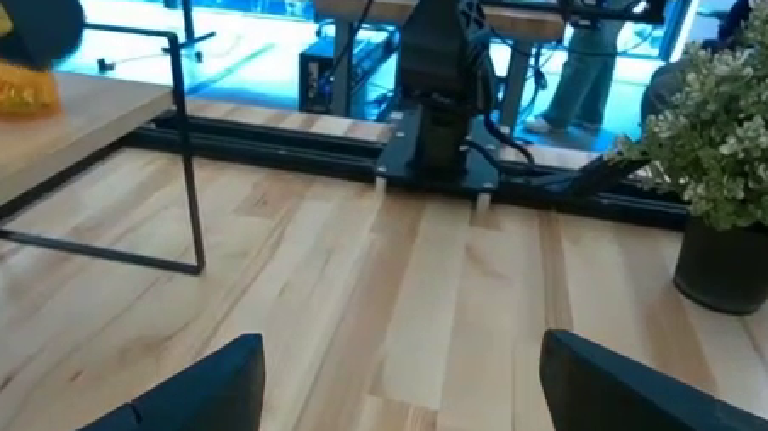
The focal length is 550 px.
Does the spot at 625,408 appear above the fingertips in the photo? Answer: No.
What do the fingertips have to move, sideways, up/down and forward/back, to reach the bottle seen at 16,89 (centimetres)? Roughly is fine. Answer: Left by 19 centimeters / up by 4 centimeters / forward by 21 centimeters.
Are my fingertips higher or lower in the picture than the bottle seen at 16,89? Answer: Lower.
